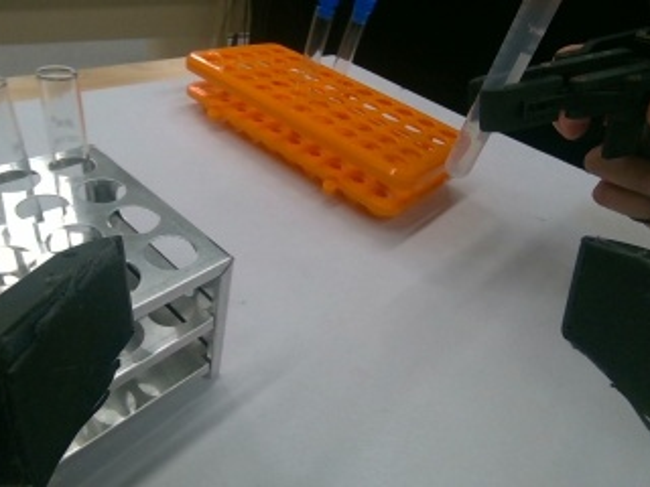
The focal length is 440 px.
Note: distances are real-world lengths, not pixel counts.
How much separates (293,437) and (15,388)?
0.514 feet

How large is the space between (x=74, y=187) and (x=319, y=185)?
21.2 centimetres

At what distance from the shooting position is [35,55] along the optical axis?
53.80 inches

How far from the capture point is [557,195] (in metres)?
0.445

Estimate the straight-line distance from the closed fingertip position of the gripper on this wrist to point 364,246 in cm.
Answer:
20.2

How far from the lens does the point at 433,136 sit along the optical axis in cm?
36.8

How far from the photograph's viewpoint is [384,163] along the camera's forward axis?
308 millimetres

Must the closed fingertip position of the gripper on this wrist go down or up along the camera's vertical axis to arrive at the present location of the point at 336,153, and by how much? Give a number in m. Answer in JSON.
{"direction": "up", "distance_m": 0.068}

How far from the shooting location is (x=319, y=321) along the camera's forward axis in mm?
249

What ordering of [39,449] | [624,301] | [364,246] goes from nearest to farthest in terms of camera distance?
[39,449]
[624,301]
[364,246]

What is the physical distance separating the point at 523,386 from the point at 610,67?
180 mm

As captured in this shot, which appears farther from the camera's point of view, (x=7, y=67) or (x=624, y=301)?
(x=7, y=67)

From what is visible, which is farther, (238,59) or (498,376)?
(238,59)

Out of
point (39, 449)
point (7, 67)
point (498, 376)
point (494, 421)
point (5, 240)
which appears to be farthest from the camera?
point (7, 67)

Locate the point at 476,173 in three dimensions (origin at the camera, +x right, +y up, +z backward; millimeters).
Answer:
(149, 70, -445)

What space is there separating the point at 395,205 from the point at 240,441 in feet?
0.649

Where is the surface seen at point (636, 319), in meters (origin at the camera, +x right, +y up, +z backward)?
(0.054, -0.013, -0.080)

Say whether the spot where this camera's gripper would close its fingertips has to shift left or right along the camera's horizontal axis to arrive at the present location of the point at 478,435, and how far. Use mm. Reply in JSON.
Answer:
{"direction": "right", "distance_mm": 70}

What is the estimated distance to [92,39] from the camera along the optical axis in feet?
4.797

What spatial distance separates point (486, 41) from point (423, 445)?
1.059 meters

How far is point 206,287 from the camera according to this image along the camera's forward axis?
17.2 centimetres

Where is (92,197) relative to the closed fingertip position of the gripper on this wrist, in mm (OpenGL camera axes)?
(-101, 21, -66)

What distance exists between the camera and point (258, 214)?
1.031 ft

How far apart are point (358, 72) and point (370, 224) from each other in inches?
13.93

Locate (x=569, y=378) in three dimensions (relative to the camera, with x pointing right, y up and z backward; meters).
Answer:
(0.140, -0.077, -0.259)

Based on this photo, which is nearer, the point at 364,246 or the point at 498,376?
the point at 498,376

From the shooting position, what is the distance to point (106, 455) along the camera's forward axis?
0.168 metres
